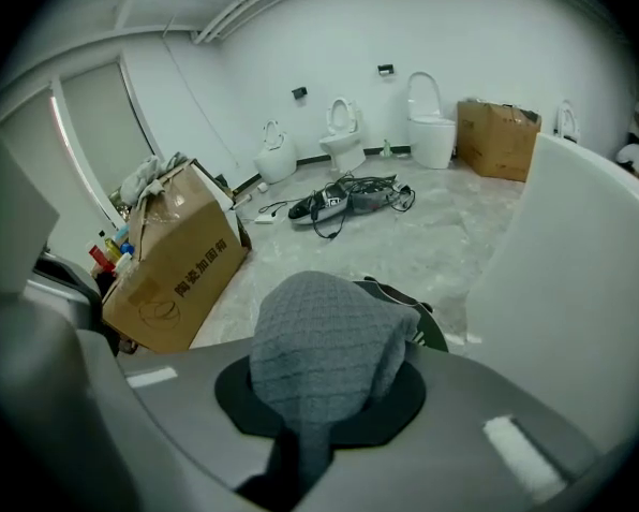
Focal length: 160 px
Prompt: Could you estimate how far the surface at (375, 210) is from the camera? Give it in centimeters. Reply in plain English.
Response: Maybe 97.2cm.

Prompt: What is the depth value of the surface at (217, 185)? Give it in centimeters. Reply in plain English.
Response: Roughly 71.5cm from the viewpoint.

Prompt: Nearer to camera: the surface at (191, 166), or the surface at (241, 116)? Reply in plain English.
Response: Should be the surface at (191, 166).

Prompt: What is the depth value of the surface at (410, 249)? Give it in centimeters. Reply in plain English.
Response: 69.6cm or so.

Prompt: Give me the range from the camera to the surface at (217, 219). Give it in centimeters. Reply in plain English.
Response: I'd say 73.3cm.

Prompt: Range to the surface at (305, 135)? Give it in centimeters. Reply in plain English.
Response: 193.4cm from the camera.

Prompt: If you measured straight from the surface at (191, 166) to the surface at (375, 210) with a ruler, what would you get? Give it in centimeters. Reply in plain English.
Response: Looks like 105.8cm.

